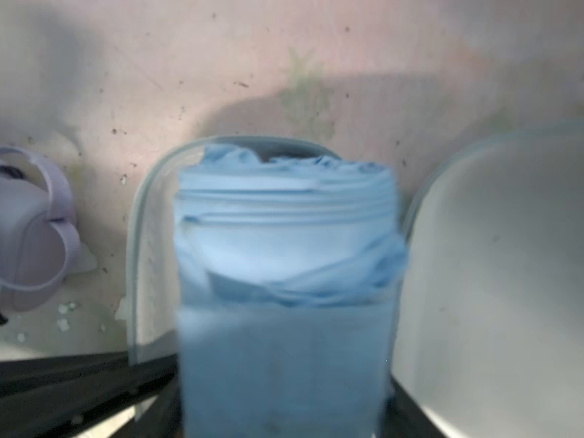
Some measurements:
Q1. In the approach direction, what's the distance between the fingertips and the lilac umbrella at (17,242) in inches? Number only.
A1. 0.9

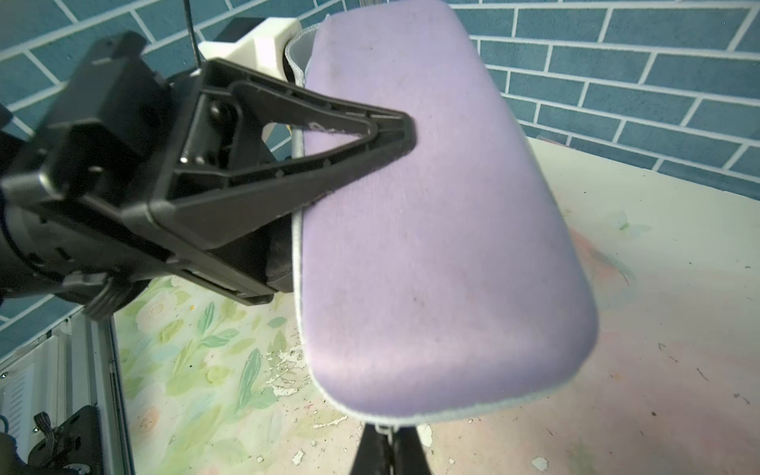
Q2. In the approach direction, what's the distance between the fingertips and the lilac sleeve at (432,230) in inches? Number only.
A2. 0.4

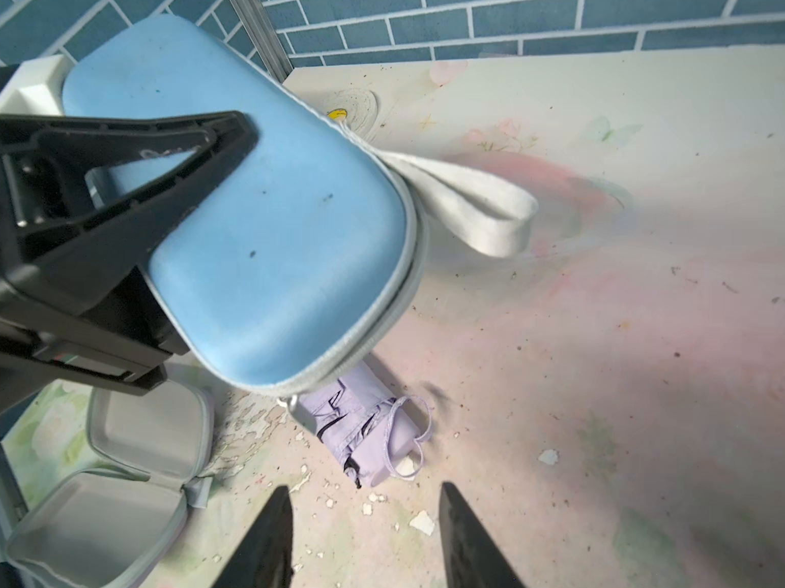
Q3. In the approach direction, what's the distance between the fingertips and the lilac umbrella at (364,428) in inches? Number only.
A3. 5.0

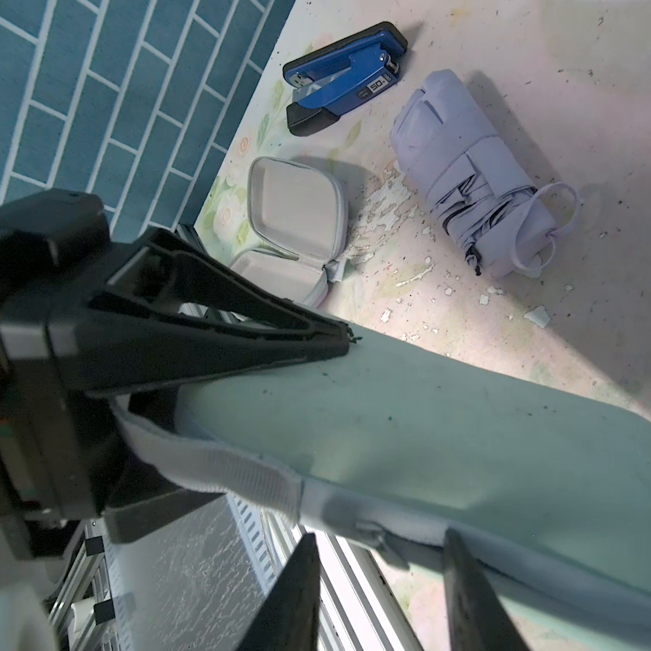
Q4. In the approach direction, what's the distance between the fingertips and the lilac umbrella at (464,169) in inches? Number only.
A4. 8.8

